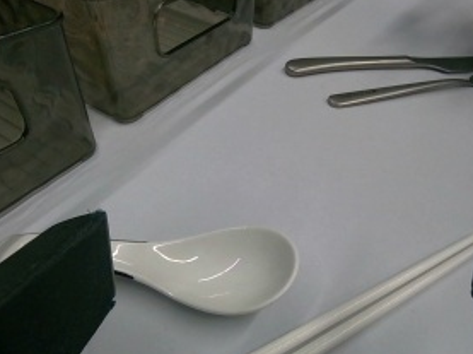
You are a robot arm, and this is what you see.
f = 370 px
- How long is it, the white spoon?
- Best guess, 67 mm.
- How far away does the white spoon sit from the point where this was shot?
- Somewhere near 173 mm.
